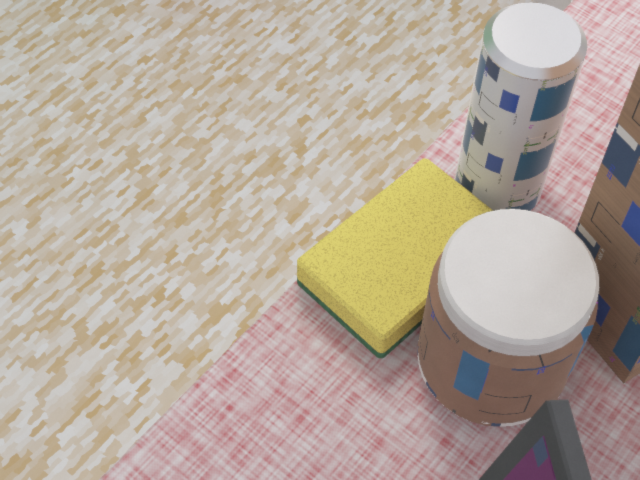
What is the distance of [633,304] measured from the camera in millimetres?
530

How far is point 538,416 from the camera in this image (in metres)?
0.35

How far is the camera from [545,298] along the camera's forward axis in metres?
0.50

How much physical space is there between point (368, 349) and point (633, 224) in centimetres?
16.4

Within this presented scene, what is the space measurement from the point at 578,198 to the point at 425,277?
0.413 ft

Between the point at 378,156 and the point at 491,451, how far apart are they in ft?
4.14

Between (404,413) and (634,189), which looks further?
(404,413)

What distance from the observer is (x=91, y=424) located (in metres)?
1.52

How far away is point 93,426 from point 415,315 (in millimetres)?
1045

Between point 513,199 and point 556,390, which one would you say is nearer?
point 556,390

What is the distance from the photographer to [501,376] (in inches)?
19.93

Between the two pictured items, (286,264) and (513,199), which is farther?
(286,264)

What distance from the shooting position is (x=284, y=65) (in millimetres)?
1900

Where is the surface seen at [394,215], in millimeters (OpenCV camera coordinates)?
(43, -14, 604)

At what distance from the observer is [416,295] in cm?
57.6

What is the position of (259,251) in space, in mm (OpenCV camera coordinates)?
(-97, 18, 1685)

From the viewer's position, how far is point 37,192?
174.4 centimetres

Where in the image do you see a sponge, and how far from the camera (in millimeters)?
[387, 256], 589 millimeters
